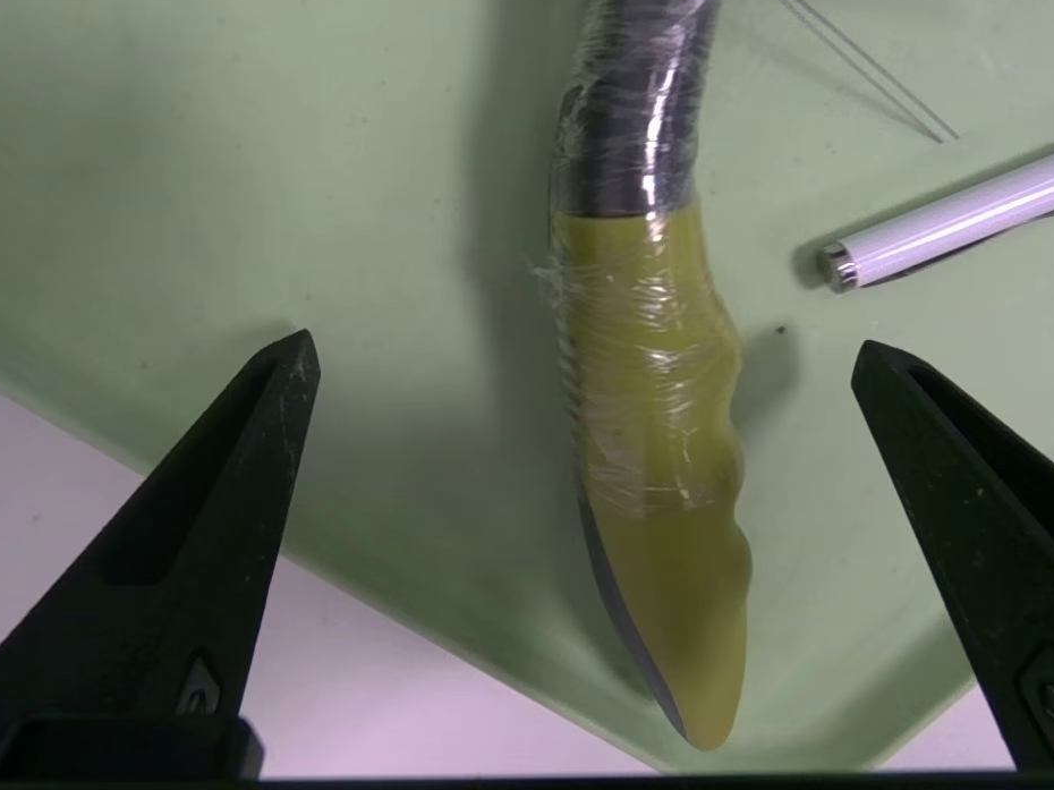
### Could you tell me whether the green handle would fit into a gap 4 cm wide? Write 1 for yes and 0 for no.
1

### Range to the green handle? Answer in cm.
roughly 11.2 cm

